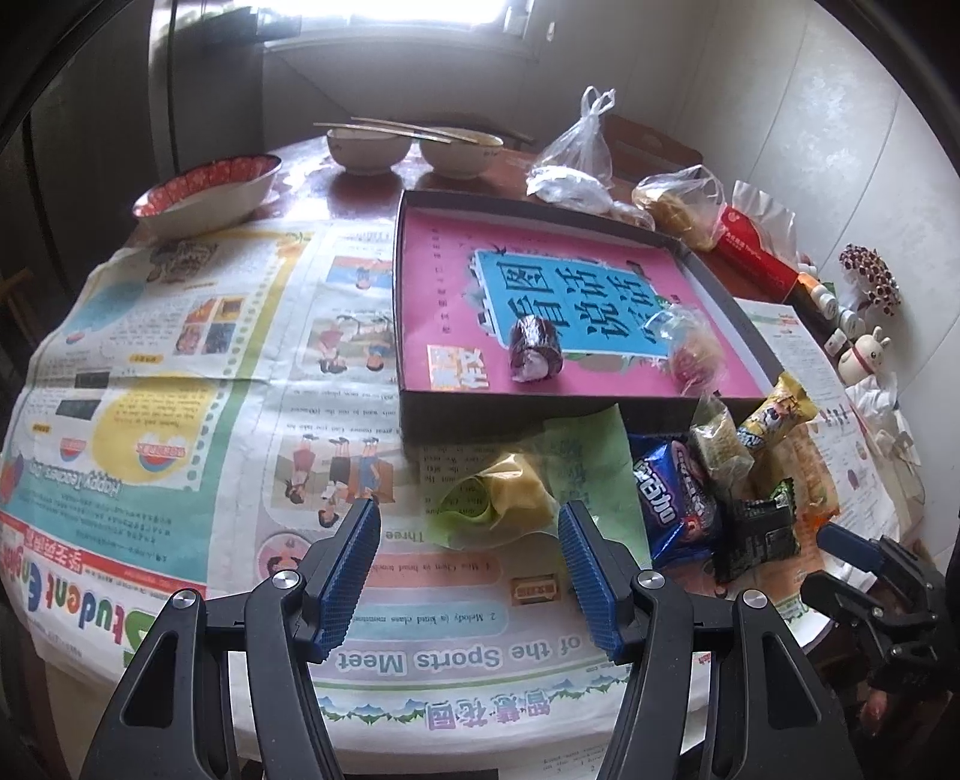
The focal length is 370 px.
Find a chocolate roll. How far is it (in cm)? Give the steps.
Pixel: (536, 350)
Edge pixels: (509, 351), (559, 344)
Apparent span = √((559 - 509)² + (351 - 344)²) = 50 px
Actual span ≈ 2.7 cm
Distance from the camera = focal length · actual span / apparent span = 370 · 2.7 / 50 = 20.0 cm
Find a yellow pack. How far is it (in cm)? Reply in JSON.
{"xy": [774, 414], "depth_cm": 17.5}
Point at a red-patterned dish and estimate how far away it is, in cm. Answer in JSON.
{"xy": [210, 186], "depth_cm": 29.9}
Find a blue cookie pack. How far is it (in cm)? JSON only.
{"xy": [675, 498], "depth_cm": 14.2}
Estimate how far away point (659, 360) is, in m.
0.240
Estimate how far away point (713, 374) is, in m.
0.206
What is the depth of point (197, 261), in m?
0.236
